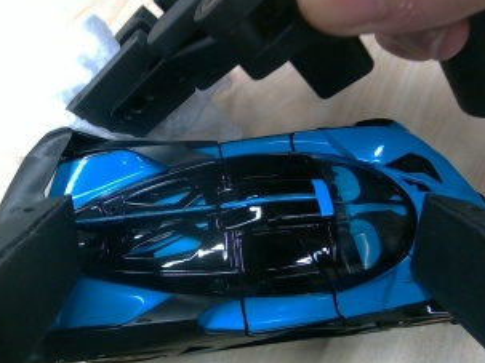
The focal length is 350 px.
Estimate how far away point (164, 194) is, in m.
0.095
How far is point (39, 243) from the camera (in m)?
0.066
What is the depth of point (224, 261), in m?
0.084
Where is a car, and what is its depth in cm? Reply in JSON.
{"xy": [245, 235], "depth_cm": 8.8}
